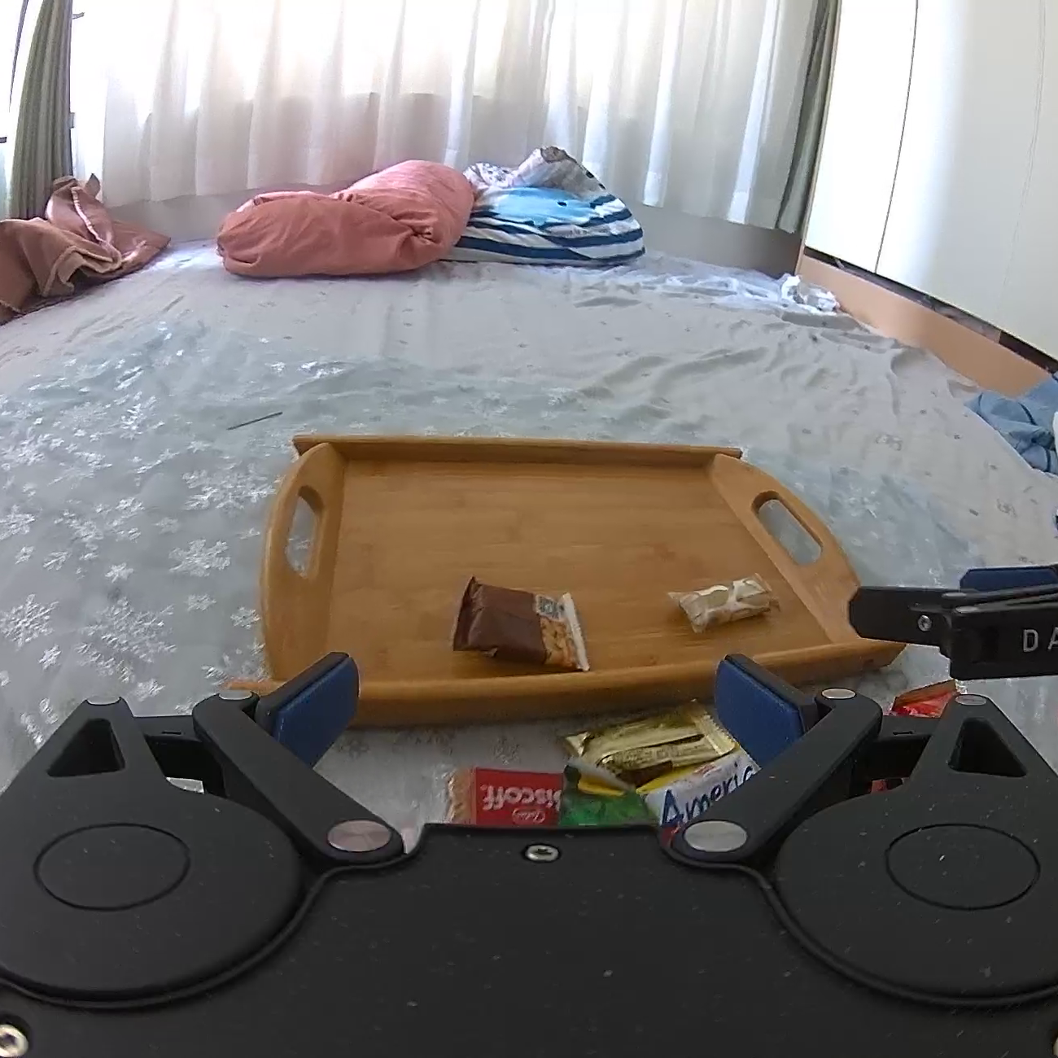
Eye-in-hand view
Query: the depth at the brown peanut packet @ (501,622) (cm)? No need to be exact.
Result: 30 centimetres
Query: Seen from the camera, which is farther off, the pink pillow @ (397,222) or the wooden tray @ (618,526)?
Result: The pink pillow
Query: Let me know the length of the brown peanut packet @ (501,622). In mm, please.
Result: 68 millimetres
